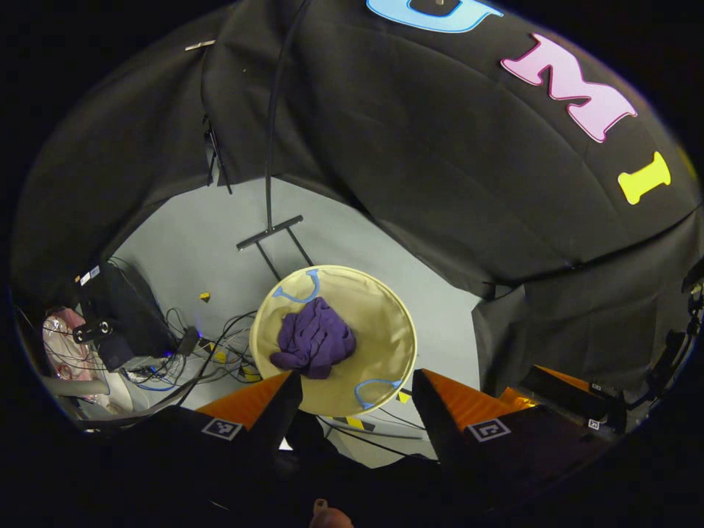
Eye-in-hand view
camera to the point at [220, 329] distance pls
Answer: 715 millimetres
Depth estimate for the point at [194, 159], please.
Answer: 783 millimetres
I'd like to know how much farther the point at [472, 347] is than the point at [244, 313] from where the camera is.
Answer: 285 millimetres
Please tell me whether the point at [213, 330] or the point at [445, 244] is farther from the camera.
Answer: The point at [445, 244]
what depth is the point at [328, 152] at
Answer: 762 millimetres
